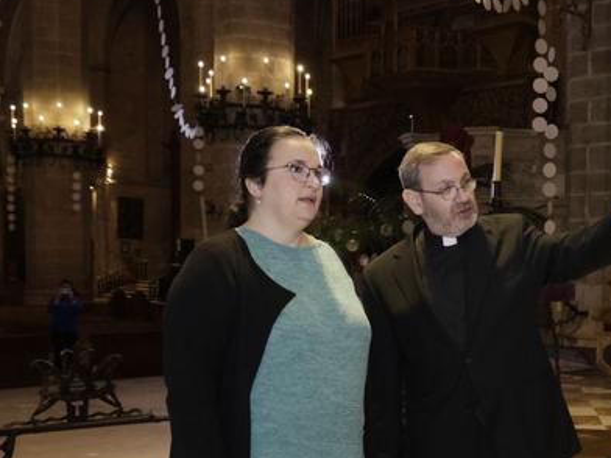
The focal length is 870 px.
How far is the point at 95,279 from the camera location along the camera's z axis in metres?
24.0

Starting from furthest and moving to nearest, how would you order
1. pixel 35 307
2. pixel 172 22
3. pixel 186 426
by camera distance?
pixel 172 22 > pixel 35 307 > pixel 186 426

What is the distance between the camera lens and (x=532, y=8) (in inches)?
560

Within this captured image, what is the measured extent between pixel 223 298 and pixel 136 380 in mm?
9184

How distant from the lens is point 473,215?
2229 millimetres

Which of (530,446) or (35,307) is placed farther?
(35,307)

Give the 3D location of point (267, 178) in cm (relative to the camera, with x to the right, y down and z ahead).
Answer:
(-7, -11, 211)

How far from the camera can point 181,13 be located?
71.7ft

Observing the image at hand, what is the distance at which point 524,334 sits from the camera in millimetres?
2161

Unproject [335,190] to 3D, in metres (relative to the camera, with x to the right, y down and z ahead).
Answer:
(0.70, -0.73, 17.59)

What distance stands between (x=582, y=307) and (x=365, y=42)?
327 inches

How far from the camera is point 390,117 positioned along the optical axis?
17468 mm

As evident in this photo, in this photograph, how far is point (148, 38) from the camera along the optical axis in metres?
26.5

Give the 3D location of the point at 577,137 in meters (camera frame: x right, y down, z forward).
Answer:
(3.57, -1.23, 11.14)

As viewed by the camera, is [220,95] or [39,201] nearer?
[220,95]

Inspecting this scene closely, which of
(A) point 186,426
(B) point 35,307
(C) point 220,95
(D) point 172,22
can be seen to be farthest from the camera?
(D) point 172,22

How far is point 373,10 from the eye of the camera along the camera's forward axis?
17.7 metres

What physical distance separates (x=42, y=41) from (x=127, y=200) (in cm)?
819

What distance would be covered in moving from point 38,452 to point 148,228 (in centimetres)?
1949

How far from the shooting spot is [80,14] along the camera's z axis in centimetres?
1823

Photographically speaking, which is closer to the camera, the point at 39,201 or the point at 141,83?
the point at 39,201

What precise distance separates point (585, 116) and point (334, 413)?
32.3ft

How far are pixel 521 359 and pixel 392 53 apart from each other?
46.9ft
